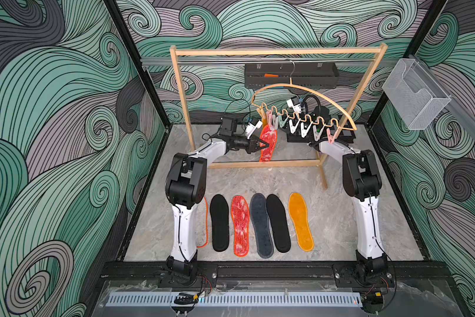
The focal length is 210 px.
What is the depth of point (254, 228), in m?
0.854
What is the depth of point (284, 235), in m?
0.832
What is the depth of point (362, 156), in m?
0.658
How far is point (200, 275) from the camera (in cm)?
74.6
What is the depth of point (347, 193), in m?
0.649
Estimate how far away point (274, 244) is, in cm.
81.0
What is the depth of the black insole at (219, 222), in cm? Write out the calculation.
Real size ≈ 22.7 cm
Edges: (219, 194), (219, 251)
Size in pixels = 251 - 194 = 57 px
Distance = focal length · real size / size in pixels = 210 · 22.7 / 57 = 83.6 cm
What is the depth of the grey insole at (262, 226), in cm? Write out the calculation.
Real size ≈ 25.8 cm
Edges: (256, 193), (268, 258)
Size in pixels = √((268 - 256)² + (258 - 193)²) = 66 px
Distance = focal length · real size / size in pixels = 210 · 25.8 / 66 = 82.1 cm
